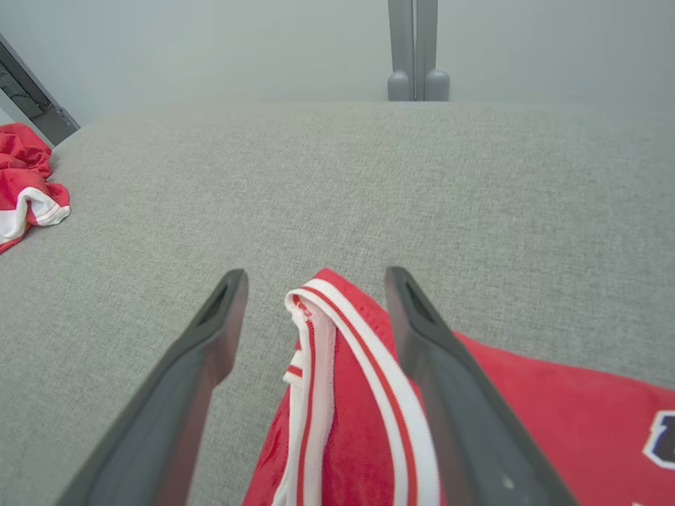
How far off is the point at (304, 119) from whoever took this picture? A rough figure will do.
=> 36 centimetres
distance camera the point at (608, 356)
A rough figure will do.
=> 17 centimetres
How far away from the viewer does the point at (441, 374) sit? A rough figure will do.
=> 7 centimetres
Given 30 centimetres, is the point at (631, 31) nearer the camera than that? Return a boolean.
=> false
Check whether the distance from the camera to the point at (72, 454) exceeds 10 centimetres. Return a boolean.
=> true
